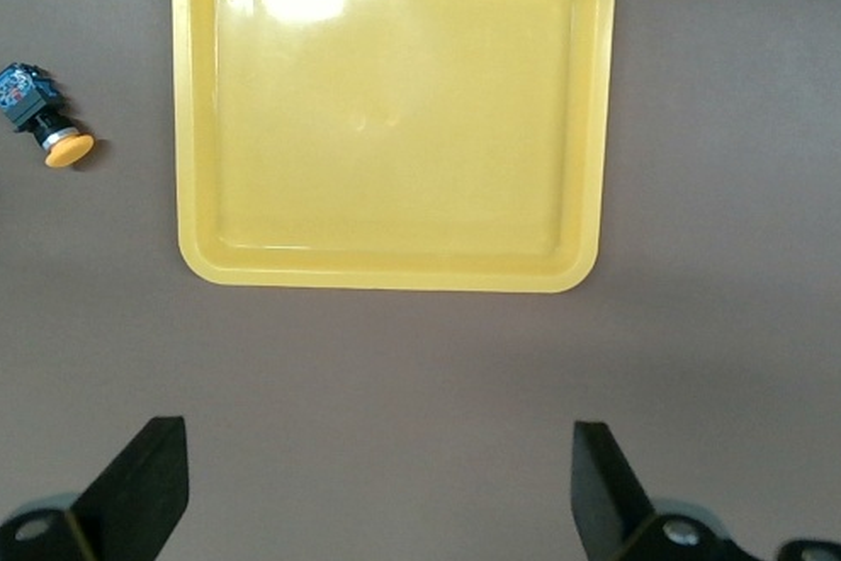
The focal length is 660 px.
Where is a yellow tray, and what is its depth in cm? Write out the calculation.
Pixel: (206, 126)
Edge pixels: (175, 110), (605, 123)
Size in pixels = sqrt((605 - 175)^2 + (123 - 110)^2) = 430 px
Physical size ≈ 33.3 cm
Depth = focal length * physical size / size in pixels = 660 * 33.3 / 430 = 51.1 cm
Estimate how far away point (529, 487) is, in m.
0.582
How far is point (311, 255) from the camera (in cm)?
54.5
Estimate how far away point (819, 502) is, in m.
0.586
